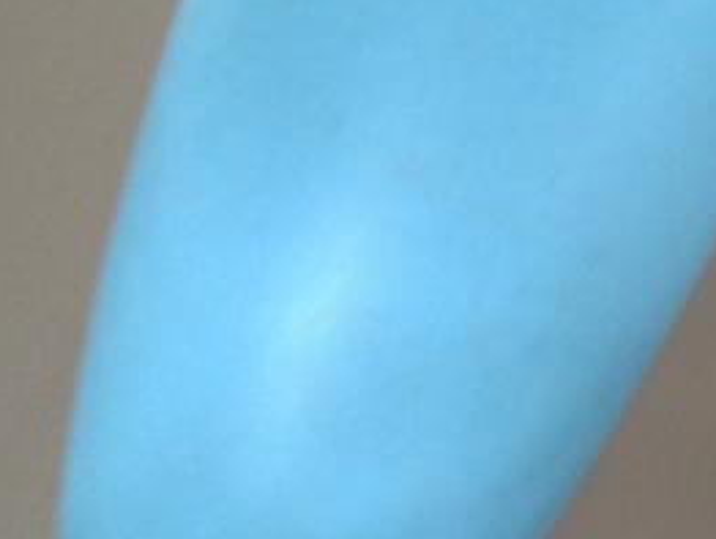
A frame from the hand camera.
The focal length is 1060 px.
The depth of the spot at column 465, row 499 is twelve centimetres.
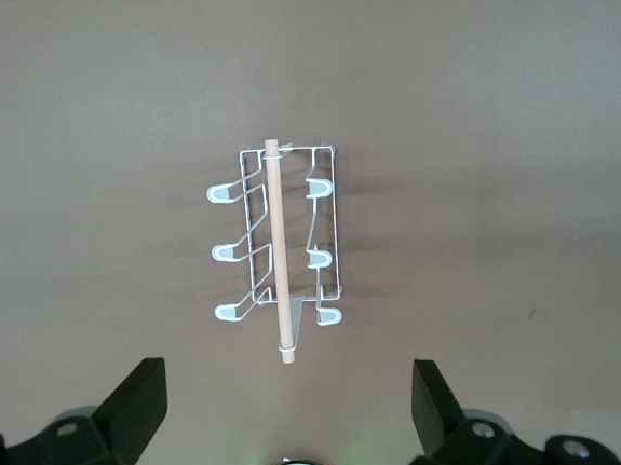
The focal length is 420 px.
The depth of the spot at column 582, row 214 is sixty centimetres.
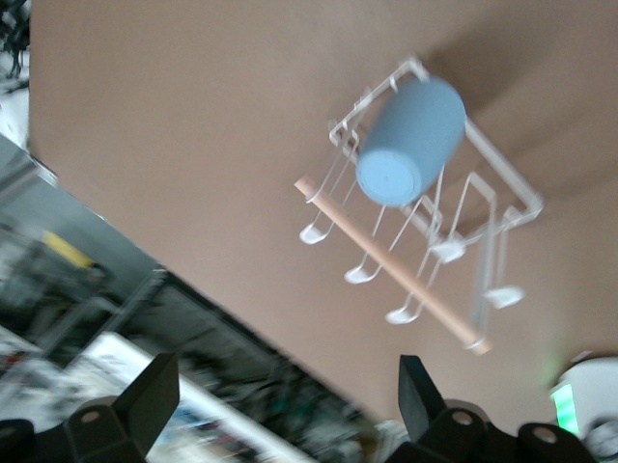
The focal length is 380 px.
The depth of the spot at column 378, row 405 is one hundred two centimetres.
